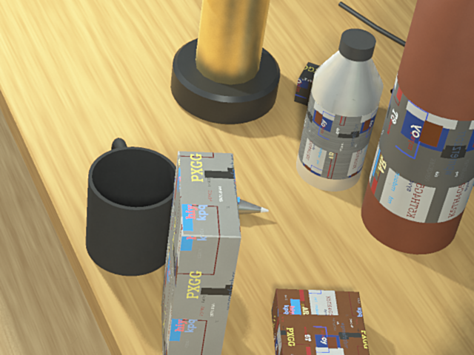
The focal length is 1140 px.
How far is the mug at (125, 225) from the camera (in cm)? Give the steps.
Physical size ≈ 10.7 cm
Opposite edges: (120, 275), (134, 146)
Apparent size = √((134 − 120)² + (275 − 146)²) = 130 px
Distance = focal length × physical size ÷ apparent size = 1140 × 10.7 ÷ 130 = 93.8 cm
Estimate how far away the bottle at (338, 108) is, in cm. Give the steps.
Physical size ≈ 6.0 cm
Opposite edges: (309, 101), (375, 117)
Apparent size = √((375 − 309)² + (117 − 101)²) = 68 px
Distance = focal length × physical size ÷ apparent size = 1140 × 6.0 ÷ 68 = 100.6 cm
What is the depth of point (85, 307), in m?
1.698
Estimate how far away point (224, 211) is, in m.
0.774
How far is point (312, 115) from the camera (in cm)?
101.1
